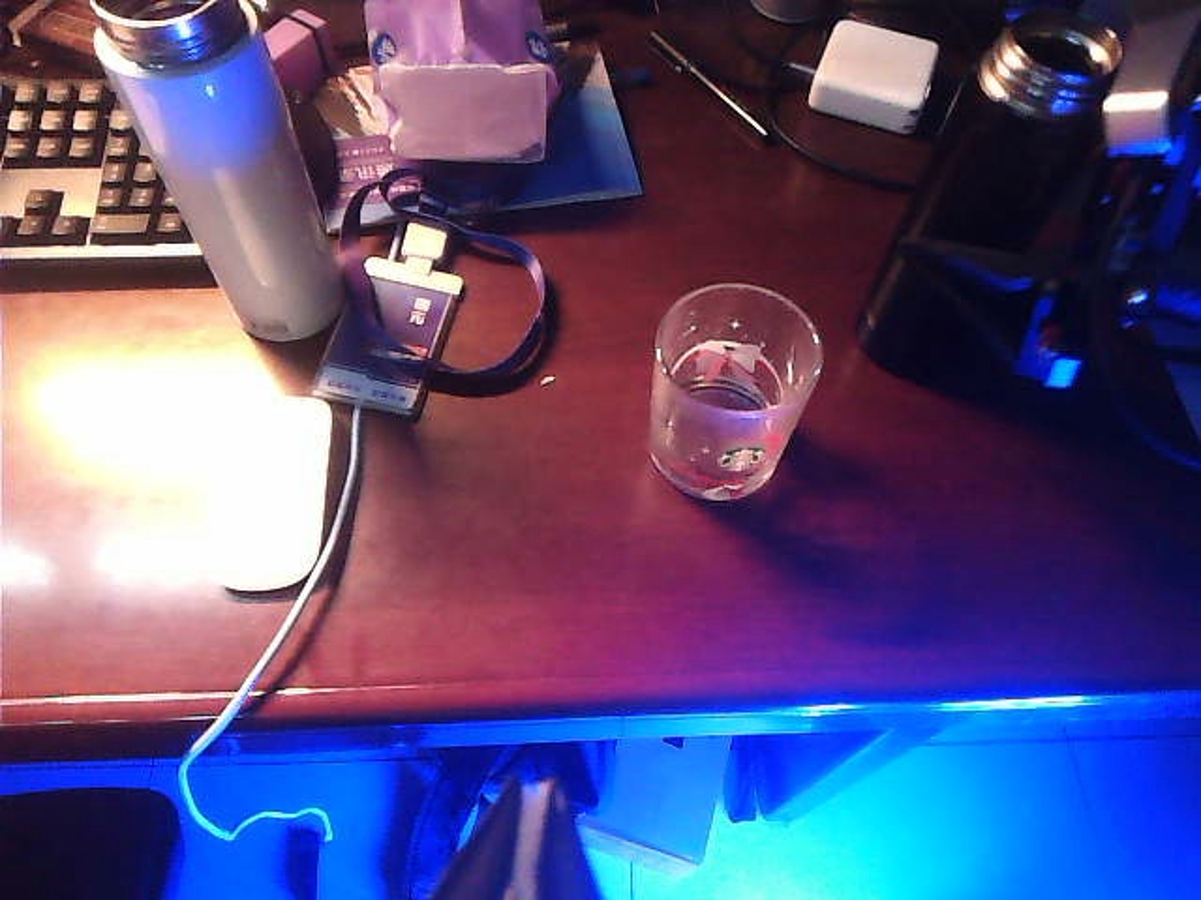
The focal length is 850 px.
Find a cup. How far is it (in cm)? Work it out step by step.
Pixel: (736, 389)
Endpoints: (683, 491), (764, 289)
Size in pixels = sqrt((764 - 683)^2 + (491 - 289)^2) = 218 px
Physical size: about 11.3 cm
Depth = focal length * physical size / size in pixels = 850 * 11.3 / 218 = 44.1 cm
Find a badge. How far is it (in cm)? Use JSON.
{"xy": [395, 327], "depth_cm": 50.6}
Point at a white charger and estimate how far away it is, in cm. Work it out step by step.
Pixel: (871, 72)
Endpoints: (820, 61), (929, 91)
Size in pixels = sqrt((929 - 820)^2 + (91 - 61)^2) = 113 px
Physical size: about 7.9 cm
Depth = focal length * physical size / size in pixels = 850 * 7.9 / 113 = 59.4 cm
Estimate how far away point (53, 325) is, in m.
0.50
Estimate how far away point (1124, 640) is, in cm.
43.6
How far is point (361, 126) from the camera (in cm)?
58.9
